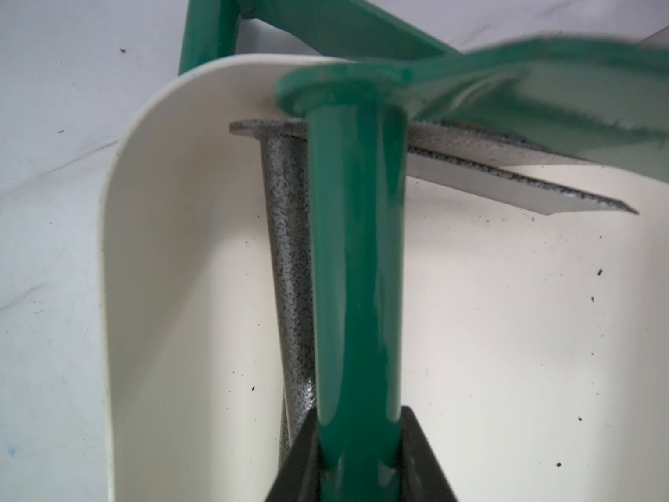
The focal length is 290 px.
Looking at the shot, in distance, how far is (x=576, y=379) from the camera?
0.169 metres

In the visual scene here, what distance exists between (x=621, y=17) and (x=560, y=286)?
0.141m

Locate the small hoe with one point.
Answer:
[352,261]

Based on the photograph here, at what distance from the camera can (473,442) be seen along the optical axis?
6.80 inches

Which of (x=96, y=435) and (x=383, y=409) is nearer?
(x=383, y=409)

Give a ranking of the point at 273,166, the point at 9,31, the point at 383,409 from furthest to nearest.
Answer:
the point at 9,31 > the point at 273,166 > the point at 383,409

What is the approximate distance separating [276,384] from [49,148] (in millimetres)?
167

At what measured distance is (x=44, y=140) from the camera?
0.160 meters

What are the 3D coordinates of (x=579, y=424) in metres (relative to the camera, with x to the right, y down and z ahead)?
(0.149, 0.099, 0.172)

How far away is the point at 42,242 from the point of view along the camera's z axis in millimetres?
165

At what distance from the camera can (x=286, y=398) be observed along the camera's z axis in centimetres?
11.5

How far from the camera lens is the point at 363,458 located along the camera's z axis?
0.210ft

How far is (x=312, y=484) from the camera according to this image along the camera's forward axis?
0.221 feet

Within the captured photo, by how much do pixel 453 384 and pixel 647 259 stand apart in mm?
130

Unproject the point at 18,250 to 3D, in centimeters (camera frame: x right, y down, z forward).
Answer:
(-16.8, 0.0, 16.6)

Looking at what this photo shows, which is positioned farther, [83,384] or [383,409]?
[83,384]

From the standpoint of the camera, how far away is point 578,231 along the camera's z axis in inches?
6.25

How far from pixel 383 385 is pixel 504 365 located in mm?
142
